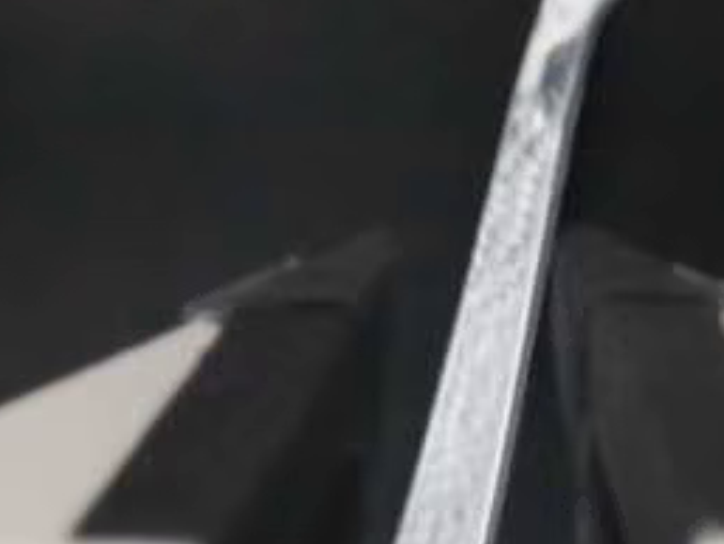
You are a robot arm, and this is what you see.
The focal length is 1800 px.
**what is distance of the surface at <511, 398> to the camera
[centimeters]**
Depth: 24.9 cm.

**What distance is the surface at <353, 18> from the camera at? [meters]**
The depth is 0.258 m.

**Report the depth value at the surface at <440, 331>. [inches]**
Maybe 10.0 in.

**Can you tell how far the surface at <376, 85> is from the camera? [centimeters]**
Roughly 25.7 cm.

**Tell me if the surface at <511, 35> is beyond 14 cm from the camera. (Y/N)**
Y

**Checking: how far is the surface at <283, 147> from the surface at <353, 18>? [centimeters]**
2.2 cm

